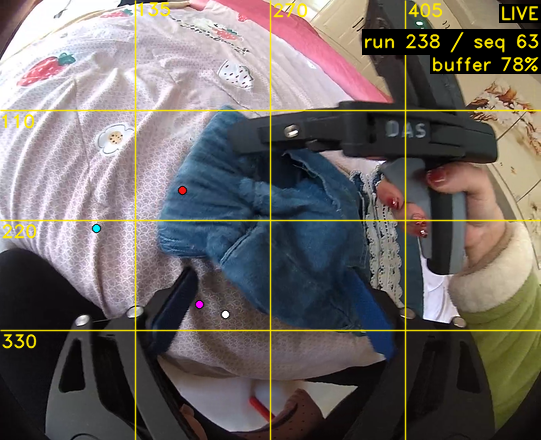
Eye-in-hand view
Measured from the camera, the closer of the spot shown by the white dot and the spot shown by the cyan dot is the spot shown by the cyan dot.
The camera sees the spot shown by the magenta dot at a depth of 11.7 centimetres.
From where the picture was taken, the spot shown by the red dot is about 9.5 centimetres away.
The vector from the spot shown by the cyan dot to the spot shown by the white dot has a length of 9.8 centimetres.
